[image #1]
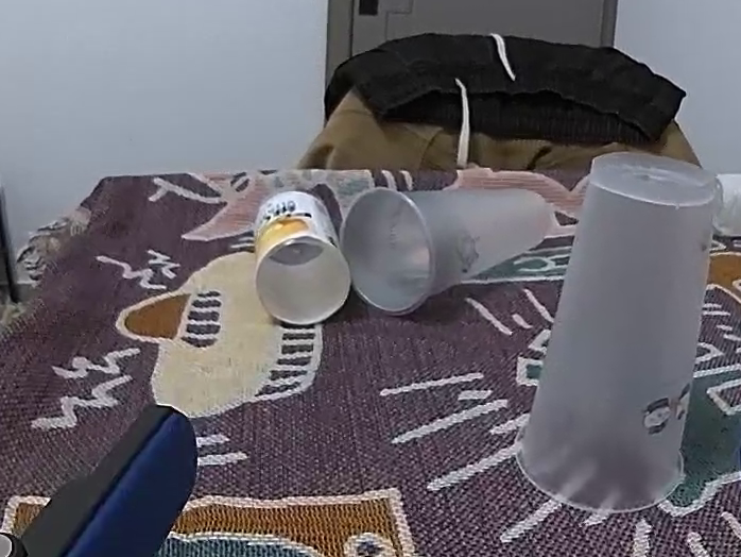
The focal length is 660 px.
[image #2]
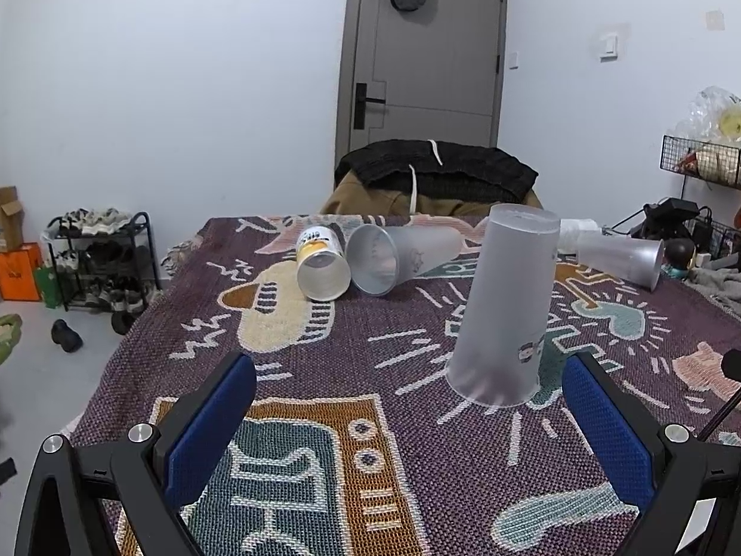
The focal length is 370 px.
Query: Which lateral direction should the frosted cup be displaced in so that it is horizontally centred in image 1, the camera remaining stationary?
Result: left
